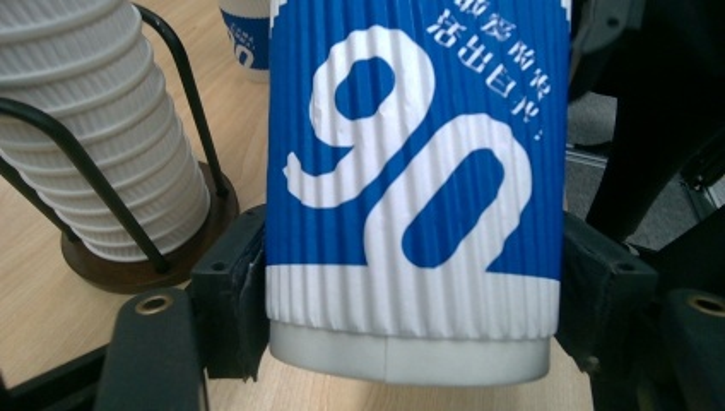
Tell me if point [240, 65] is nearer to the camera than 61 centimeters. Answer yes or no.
yes
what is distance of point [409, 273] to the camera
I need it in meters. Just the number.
0.058
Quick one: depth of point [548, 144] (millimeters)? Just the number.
62
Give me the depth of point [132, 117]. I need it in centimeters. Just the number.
16.5
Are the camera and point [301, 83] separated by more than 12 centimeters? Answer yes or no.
no
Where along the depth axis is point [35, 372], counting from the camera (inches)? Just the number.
7.5
